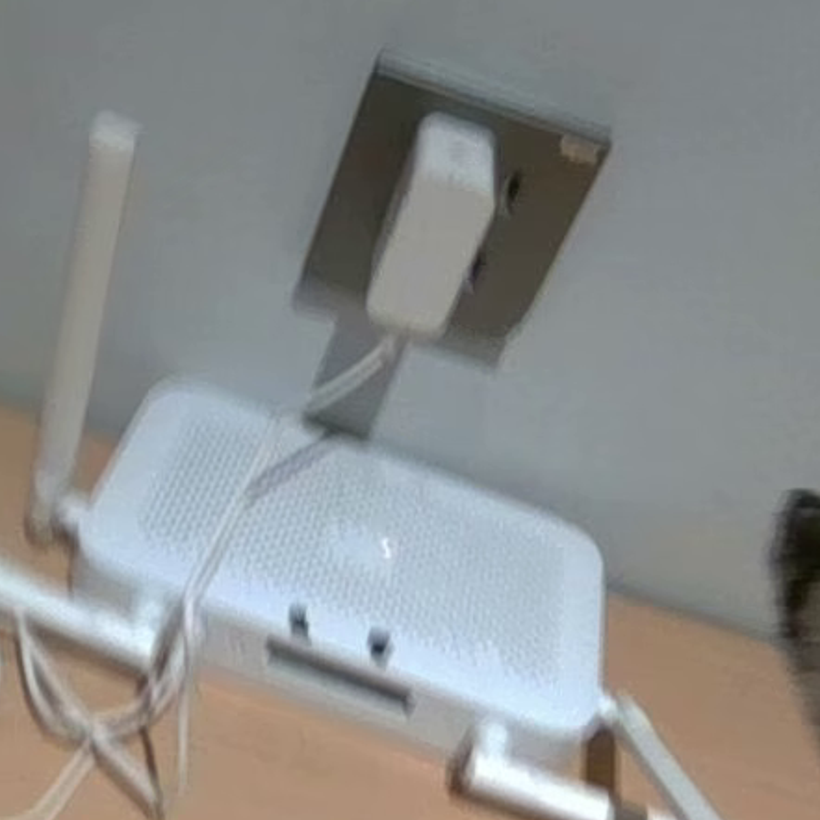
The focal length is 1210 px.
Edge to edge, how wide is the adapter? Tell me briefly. Around 0.034 m across.
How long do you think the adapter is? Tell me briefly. Maybe 0.080 m.
